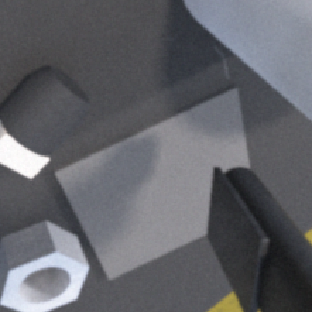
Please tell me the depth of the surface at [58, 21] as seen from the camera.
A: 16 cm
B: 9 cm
A
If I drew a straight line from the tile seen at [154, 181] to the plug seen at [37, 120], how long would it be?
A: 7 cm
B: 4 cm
A
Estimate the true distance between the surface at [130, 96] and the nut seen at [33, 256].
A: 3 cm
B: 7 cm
B
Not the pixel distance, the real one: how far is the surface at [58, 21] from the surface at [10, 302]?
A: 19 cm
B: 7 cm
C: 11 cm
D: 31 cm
C
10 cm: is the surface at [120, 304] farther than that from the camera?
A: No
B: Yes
B
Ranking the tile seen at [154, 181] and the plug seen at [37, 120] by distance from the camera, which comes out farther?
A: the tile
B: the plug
A
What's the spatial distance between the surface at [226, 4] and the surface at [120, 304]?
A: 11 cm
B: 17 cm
B
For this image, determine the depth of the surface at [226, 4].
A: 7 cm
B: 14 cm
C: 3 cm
B
